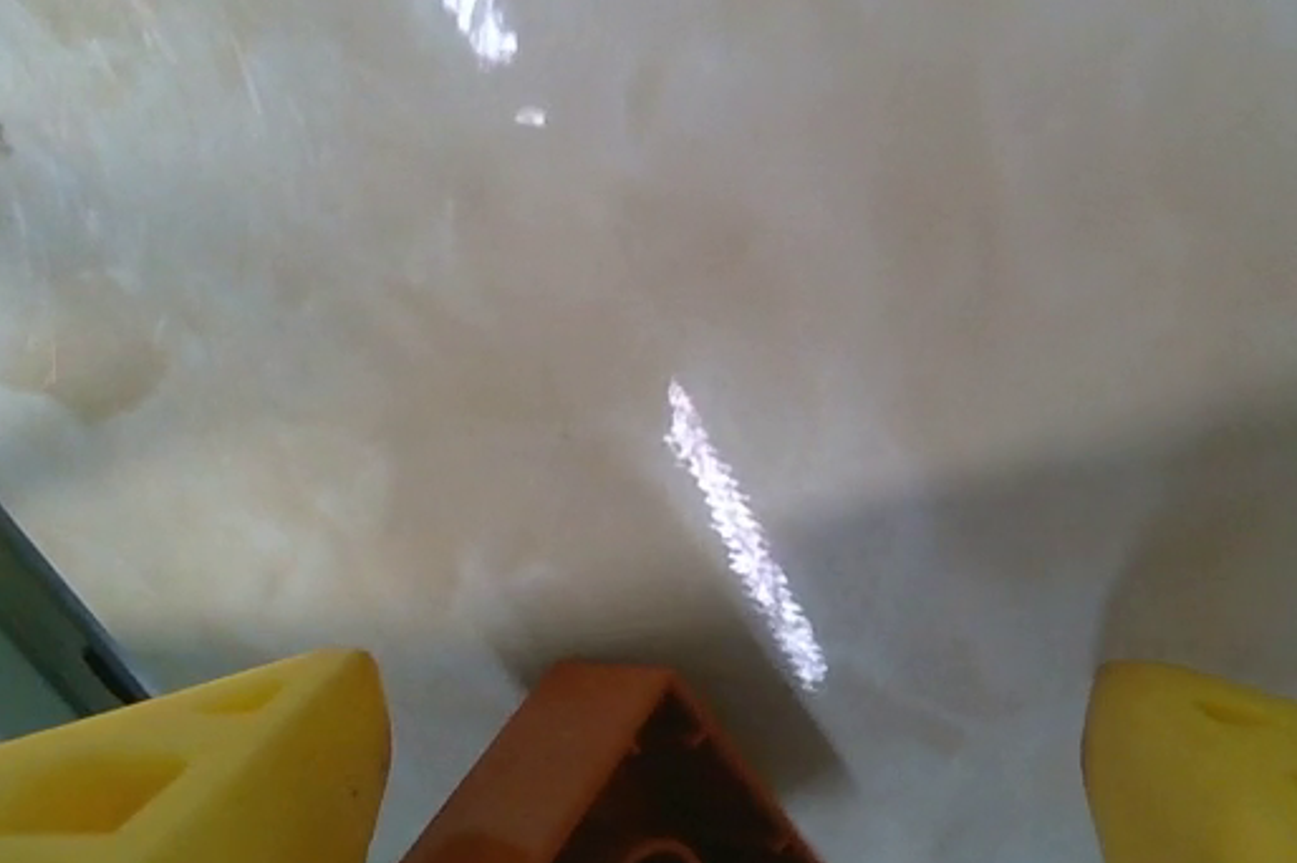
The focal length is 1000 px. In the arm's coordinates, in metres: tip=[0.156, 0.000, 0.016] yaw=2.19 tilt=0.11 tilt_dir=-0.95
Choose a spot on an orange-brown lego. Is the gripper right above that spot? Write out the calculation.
Orange-brown lego: at (596, 821)
Where the gripper would land: (733, 706)
Gap right in the picture ≈ -0.010 m
Gap up in the picture ≈ 0.003 m
Picture right, in the arm's axes = (cos(yaw), sin(yaw)) = (cos(2.19), sin(2.19)) = (-0.580, 0.814)
Picture up, in the arm's axes = (-sin(yaw), cos(yaw)) = (-0.814, -0.580)
Move = gap right * picture right + gap up * picture up = -0.010 * (-0.580, 0.814) + 0.003 * (-0.814, -0.580) = (0.003, -0.010) m
Goal = tip + move = (0.156, 0.000) + (0.003, -0.010) = (0.159, -0.010) m
Distance to move = sqrt(0.003^2 + (-0.010)^2) = 0.010 m
Lined up (within 0.02 m)? 0.010 < 0.02, so yes
